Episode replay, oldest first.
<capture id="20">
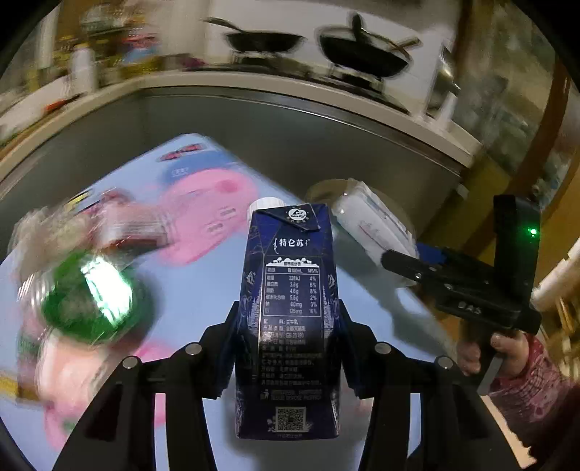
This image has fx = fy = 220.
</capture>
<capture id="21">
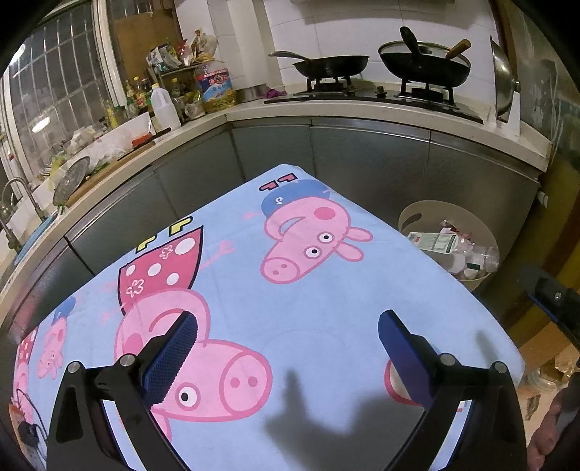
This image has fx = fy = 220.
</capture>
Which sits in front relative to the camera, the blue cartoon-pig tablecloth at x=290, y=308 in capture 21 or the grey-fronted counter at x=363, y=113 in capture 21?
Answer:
The closer one is the blue cartoon-pig tablecloth.
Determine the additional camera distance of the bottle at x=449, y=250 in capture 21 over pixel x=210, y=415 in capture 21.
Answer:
Estimated 11.5cm.
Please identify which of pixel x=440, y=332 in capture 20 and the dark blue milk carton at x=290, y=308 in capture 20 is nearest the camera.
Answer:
The dark blue milk carton at x=290, y=308 in capture 20, it seems.
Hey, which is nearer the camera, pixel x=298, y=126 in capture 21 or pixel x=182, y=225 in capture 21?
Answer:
Pixel x=182, y=225 in capture 21 is nearer the lens.
